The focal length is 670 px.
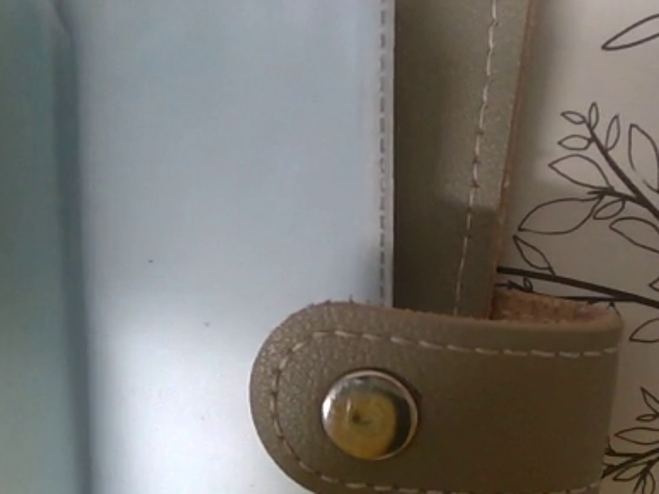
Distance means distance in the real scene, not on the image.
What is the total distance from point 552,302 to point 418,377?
0.077 feet

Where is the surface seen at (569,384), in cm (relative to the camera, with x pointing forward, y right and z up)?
(6.4, 2.4, -1.4)

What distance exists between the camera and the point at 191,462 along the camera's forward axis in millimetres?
93

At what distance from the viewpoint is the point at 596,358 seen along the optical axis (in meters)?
0.064

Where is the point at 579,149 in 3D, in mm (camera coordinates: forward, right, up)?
(77, 30, 12)

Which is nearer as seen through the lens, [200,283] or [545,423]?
[545,423]

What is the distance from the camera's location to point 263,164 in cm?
7.8

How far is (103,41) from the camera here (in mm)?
89

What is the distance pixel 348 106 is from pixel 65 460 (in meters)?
0.071

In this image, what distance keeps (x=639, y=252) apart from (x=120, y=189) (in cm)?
6.6

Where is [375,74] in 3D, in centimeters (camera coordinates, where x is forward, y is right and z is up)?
(6.9, 0.5, 1.8)

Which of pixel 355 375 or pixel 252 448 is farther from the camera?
pixel 252 448

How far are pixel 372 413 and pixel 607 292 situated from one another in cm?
3.4

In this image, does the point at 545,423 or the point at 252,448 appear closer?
the point at 545,423

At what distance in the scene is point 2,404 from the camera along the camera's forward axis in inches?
3.65

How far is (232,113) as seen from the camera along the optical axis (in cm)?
7.9

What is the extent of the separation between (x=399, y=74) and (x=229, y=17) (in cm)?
2.1

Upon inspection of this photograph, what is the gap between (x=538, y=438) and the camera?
0.065 m

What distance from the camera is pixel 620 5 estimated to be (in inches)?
2.91

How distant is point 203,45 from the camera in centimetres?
8.0
